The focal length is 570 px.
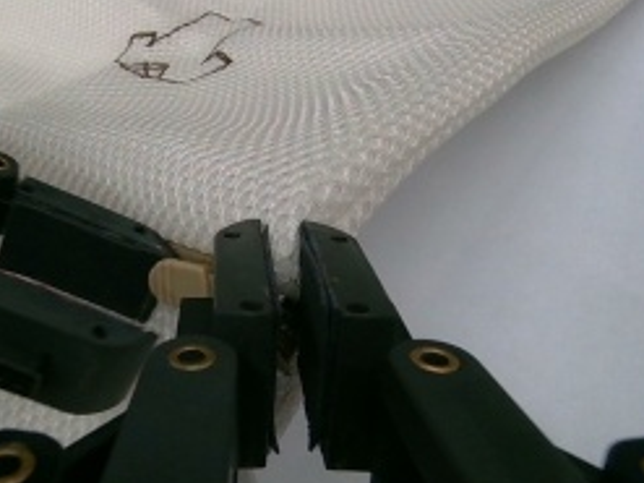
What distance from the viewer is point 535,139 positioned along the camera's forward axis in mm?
226

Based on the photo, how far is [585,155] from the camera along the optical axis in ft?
0.731

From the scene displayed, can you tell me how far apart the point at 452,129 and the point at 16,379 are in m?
0.125

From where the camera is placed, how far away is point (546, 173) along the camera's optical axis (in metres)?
0.217

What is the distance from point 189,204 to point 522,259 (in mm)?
119

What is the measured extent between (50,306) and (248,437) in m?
0.036

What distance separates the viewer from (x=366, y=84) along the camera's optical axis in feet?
0.585

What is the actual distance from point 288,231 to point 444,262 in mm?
96

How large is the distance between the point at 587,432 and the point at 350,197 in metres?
0.097

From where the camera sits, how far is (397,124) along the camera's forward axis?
0.143 m

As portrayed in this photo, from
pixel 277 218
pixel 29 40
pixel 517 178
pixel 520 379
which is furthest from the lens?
pixel 29 40

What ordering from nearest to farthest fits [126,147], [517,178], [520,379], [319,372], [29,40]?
[319,372] → [126,147] → [520,379] → [517,178] → [29,40]

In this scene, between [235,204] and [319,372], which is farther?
[235,204]

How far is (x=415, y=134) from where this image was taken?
0.144 m

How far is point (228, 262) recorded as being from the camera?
0.292ft

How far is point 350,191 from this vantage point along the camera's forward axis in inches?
4.68

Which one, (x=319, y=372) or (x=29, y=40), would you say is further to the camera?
(x=29, y=40)

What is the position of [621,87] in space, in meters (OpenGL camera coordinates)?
(0.117, 0.061, -0.246)

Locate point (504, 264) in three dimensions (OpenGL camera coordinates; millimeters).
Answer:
(57, -8, -192)

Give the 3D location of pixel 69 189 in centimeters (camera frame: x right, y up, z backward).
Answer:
(-6.6, 1.4, -14.0)

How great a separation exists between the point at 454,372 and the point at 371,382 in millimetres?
13

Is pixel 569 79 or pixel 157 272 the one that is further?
pixel 569 79

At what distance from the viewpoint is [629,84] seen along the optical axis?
24.7cm
